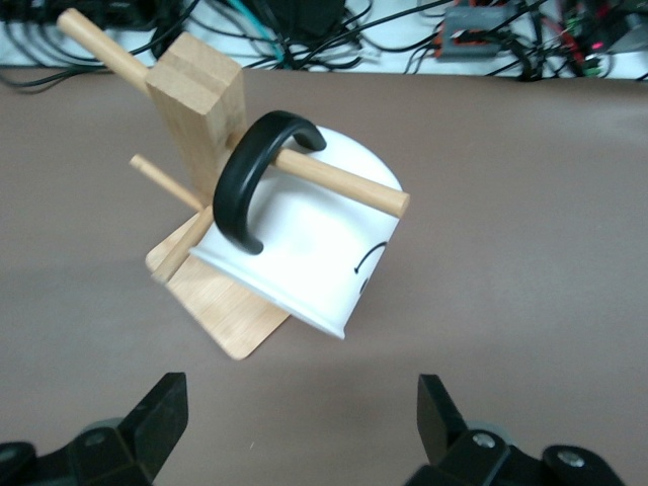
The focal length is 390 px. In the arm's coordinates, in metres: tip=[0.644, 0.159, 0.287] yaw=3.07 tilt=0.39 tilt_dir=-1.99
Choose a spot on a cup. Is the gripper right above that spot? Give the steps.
Cup: at (304, 248)
Going straight down, the gripper lands at: (283, 373)
Error right in the picture: about 0.000 m
Error up in the picture: about 0.063 m
Picture right, in the arm's axes = (cos(yaw), sin(yaw)) = (cos(3.07), sin(3.07)) = (-0.997, 0.072)
Picture up, in the arm's axes = (-sin(yaw), cos(yaw)) = (-0.072, -0.997)
Move = error right * picture right + error up * picture up = 0.000 * (-0.997, 0.072) + 0.063 * (-0.072, -0.997) = (-0.005, -0.063) m
Target = tip + move = (0.644, 0.159) + (-0.005, -0.063) = (0.639, 0.096) m
Length of the move = sqrt((-0.005)^2 + (-0.063)^2) = 0.063 m
Lined up (within 0.02 m)? 0.063 >= 0.02, so no
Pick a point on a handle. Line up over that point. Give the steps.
Handle: at (248, 177)
Going straight down, the gripper lands at: (283, 373)
Error right in the picture: about -0.023 m
Error up in the picture: about 0.081 m
Picture right, in the arm's axes = (cos(yaw), sin(yaw)) = (cos(3.07), sin(3.07)) = (-0.997, 0.072)
Picture up, in the arm's axes = (-sin(yaw), cos(yaw)) = (-0.072, -0.997)
Move = error right * picture right + error up * picture up = -0.023 * (-0.997, 0.072) + 0.081 * (-0.072, -0.997) = (0.017, -0.082) m
Target = tip + move = (0.644, 0.159) + (0.017, -0.082) = (0.661, 0.077) m
Length of the move = sqrt(0.017^2 + (-0.082)^2) = 0.084 m
Lined up before the move (within 0.02 m)? 0.084 >= 0.02, so no
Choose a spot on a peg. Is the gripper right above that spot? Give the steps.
Peg: at (334, 181)
Going straight down, the gripper lands at: (283, 373)
Error right in the picture: about 0.009 m
Error up in the picture: about 0.079 m
Picture right, in the arm's axes = (cos(yaw), sin(yaw)) = (cos(3.07), sin(3.07)) = (-0.997, 0.072)
Picture up, in the arm's axes = (-sin(yaw), cos(yaw)) = (-0.072, -0.997)
Move = error right * picture right + error up * picture up = 0.009 * (-0.997, 0.072) + 0.079 * (-0.072, -0.997) = (-0.015, -0.078) m
Target = tip + move = (0.644, 0.159) + (-0.015, -0.078) = (0.629, 0.081) m
Length of the move = sqrt((-0.015)^2 + (-0.078)^2) = 0.079 m
Lined up (within 0.02 m)? 0.079 >= 0.02, so no
